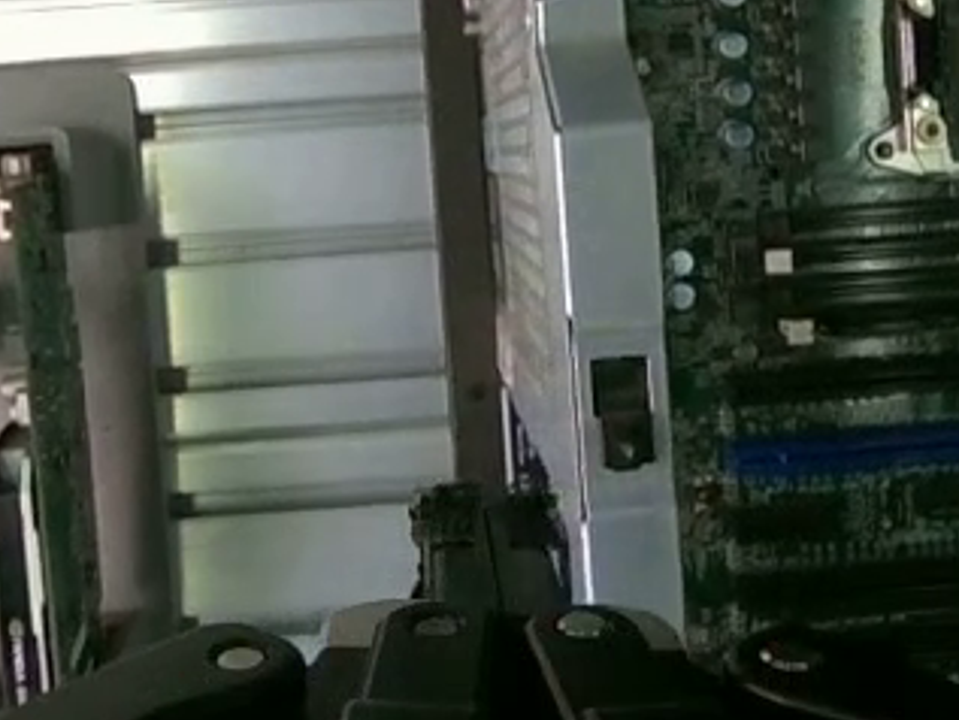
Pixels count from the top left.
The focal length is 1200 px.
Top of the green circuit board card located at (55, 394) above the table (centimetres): 7.3
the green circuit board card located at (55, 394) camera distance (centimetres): 30.7
